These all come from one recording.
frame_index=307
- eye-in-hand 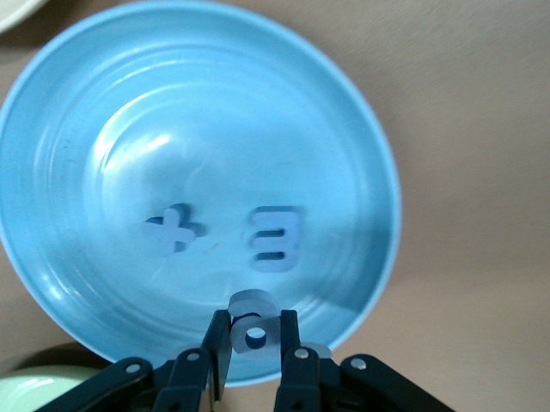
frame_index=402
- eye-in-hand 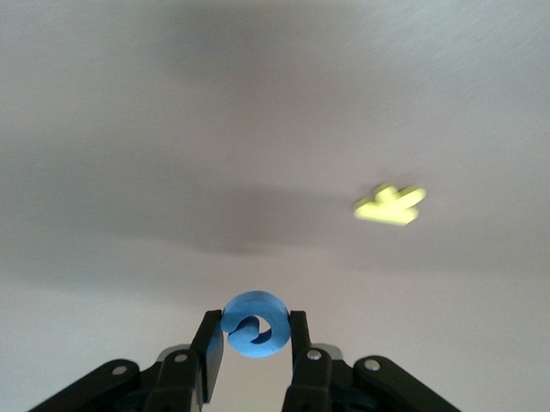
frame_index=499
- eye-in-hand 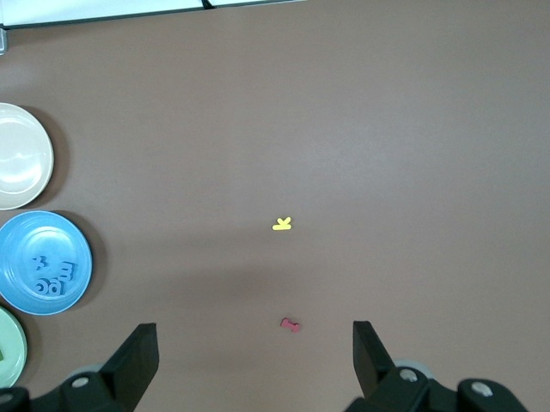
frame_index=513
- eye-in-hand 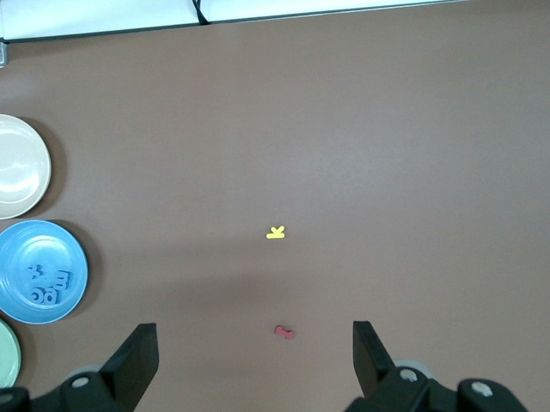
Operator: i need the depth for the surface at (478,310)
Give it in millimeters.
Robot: 609 millimetres.
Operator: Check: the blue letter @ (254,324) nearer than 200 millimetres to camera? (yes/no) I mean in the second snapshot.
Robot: Yes.
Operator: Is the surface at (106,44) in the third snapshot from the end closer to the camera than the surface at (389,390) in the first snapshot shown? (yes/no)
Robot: No.
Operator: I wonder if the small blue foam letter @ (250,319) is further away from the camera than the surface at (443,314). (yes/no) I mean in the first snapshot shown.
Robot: No.
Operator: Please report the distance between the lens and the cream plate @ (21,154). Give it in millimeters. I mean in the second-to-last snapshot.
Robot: 633 millimetres.
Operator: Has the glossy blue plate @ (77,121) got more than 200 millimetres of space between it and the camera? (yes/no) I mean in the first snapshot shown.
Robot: No.
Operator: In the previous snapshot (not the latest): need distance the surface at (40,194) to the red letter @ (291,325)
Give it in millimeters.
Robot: 544 millimetres.
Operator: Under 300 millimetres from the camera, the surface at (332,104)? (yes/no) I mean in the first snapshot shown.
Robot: Yes.
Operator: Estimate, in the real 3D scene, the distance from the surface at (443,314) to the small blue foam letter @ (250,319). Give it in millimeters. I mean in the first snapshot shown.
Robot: 129 millimetres.
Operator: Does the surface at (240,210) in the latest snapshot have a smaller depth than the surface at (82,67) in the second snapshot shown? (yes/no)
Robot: No.
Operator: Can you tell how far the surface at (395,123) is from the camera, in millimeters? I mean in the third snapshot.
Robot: 590 millimetres.
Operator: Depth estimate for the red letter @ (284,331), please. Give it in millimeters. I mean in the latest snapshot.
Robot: 624 millimetres.
